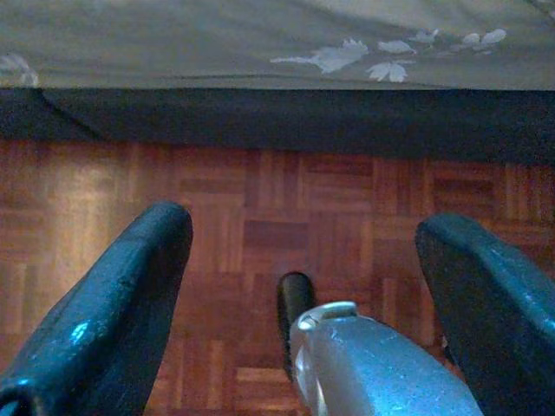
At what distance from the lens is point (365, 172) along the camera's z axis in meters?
0.700

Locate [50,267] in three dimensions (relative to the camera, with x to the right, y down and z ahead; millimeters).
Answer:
(-429, 104, 667)

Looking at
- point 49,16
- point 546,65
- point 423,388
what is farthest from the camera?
point 546,65

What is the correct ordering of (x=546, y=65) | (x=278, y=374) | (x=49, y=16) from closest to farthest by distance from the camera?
1. (x=49, y=16)
2. (x=546, y=65)
3. (x=278, y=374)

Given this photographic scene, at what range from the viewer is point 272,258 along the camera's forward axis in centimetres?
68.4

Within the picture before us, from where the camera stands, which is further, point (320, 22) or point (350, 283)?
point (350, 283)

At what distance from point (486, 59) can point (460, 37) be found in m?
0.055

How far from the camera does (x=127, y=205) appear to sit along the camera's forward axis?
0.676 meters

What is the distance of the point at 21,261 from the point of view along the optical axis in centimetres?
66.5

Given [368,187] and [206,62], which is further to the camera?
[368,187]

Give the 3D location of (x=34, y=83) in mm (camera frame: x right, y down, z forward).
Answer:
(-301, -161, 434)

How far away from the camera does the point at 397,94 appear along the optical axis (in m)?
0.445

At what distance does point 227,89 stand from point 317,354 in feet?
1.082

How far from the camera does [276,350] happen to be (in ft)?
2.189

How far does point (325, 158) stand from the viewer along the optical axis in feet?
2.289

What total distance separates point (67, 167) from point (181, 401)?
495 millimetres

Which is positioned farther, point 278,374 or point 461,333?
point 278,374

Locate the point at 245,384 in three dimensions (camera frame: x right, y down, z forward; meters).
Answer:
(-0.058, 0.326, 0.666)

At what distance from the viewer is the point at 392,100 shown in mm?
457

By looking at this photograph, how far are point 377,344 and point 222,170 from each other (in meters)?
0.522

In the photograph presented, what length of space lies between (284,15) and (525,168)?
25.83 inches

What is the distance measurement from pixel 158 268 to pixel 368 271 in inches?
26.04

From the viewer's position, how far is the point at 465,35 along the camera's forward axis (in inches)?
13.01
